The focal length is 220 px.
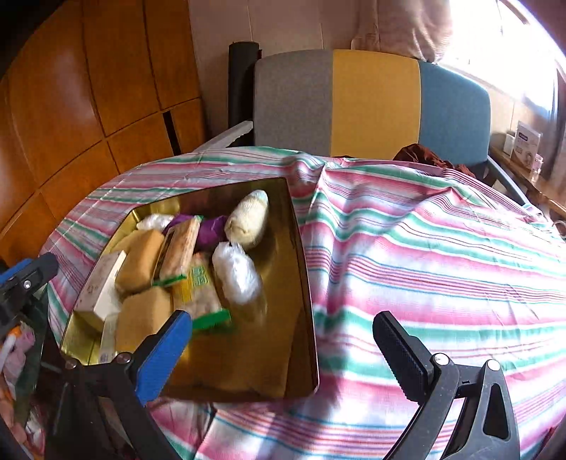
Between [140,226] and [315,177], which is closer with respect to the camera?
[140,226]

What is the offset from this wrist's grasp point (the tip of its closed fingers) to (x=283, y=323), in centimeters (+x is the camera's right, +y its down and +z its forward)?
(0.1, 3.7, 7.4)

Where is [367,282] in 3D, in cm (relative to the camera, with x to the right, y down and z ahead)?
(9.2, 3.7, 22.0)

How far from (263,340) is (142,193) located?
0.491 meters

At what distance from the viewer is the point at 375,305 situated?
0.200 metres

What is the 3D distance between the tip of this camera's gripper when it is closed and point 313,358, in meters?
0.042

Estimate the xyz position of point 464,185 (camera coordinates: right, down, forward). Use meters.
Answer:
(0.369, -0.127, 0.310)

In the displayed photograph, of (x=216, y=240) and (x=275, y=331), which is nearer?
(x=275, y=331)

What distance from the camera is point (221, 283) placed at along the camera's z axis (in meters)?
0.221

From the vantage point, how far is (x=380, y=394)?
136 mm

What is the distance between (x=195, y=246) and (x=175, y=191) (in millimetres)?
254

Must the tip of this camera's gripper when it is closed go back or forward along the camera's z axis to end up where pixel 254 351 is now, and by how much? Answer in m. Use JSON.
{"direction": "forward", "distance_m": 0.056}

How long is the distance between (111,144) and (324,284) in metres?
1.056

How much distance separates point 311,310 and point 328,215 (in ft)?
0.551

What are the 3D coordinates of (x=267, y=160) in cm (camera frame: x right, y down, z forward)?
(-3.1, -20.1, 47.4)

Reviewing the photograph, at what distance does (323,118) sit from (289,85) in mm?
225

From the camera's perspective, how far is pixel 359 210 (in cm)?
31.2

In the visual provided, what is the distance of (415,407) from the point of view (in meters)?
0.122

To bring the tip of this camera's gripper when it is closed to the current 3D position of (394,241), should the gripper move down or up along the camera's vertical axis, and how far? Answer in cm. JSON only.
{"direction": "up", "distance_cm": 4.5}

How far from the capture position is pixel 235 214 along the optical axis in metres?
0.244

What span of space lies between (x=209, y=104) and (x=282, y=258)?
1.391 meters

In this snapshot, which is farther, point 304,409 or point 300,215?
point 300,215

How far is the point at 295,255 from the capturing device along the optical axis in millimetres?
262

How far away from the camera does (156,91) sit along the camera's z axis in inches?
31.02

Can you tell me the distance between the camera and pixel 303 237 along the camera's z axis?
10.84 inches

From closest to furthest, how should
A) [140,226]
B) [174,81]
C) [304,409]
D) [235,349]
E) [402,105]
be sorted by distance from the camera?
1. [304,409]
2. [235,349]
3. [140,226]
4. [402,105]
5. [174,81]

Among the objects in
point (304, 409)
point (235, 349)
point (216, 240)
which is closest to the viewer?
point (304, 409)
